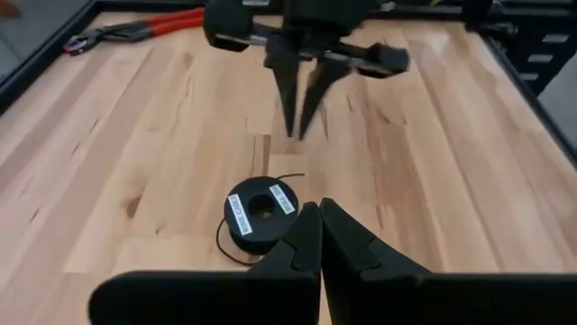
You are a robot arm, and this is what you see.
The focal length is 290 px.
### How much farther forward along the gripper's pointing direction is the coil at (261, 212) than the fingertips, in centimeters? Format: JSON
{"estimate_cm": 14.4}

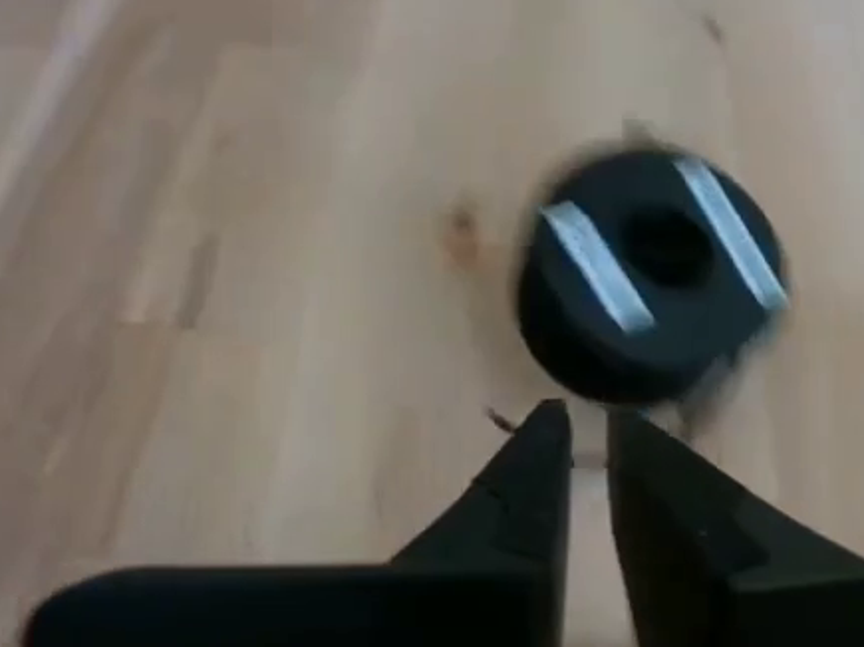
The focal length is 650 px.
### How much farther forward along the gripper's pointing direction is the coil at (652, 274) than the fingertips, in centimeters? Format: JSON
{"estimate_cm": 6.0}

